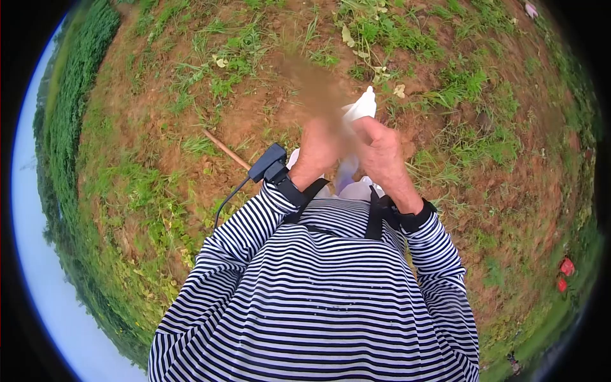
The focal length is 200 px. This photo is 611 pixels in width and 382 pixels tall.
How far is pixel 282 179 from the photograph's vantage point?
0.300 m

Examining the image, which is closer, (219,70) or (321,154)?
(321,154)

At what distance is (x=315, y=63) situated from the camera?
93.4 cm

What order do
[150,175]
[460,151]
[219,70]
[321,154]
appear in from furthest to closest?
[150,175]
[219,70]
[460,151]
[321,154]

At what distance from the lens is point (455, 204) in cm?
100.6

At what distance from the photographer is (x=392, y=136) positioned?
9.39 inches

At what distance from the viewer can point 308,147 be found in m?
0.296

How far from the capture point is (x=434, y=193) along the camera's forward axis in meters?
1.031

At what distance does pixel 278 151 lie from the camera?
0.304 metres

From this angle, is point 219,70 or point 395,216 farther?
point 219,70

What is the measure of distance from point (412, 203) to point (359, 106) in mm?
173

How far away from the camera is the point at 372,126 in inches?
9.92

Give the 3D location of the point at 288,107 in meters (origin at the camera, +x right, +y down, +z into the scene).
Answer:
(-0.133, -0.473, 1.104)

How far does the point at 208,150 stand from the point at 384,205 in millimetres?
1247

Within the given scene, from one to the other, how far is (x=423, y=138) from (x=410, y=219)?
0.991 m

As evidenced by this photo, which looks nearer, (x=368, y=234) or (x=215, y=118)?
(x=368, y=234)

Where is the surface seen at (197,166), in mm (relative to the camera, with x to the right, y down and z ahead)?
(-831, -145, 1256)

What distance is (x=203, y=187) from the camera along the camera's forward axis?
1301 mm

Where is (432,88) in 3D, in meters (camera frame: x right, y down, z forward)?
(0.733, -0.590, 0.910)

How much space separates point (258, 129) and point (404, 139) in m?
0.899

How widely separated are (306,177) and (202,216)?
1.409 m

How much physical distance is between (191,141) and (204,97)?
1.077 feet

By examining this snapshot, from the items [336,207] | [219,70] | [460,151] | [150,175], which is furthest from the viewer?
[150,175]
